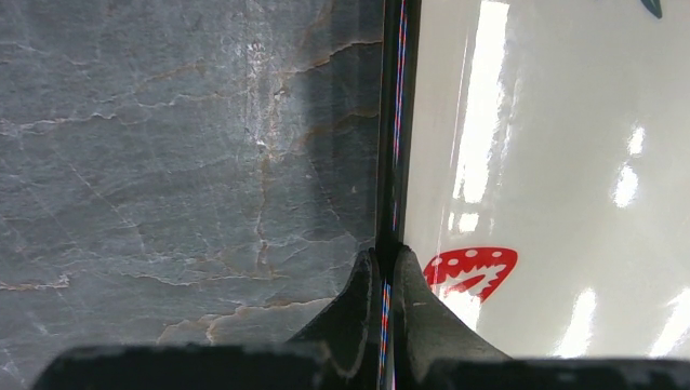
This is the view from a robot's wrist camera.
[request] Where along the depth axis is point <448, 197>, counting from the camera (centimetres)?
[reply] 14.9
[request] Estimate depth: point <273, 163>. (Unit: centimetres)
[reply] 14.6
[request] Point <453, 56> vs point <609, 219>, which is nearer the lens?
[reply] point <453, 56>
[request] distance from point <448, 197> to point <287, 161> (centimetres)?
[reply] 5.2
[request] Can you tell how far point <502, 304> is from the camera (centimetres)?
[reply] 17.2
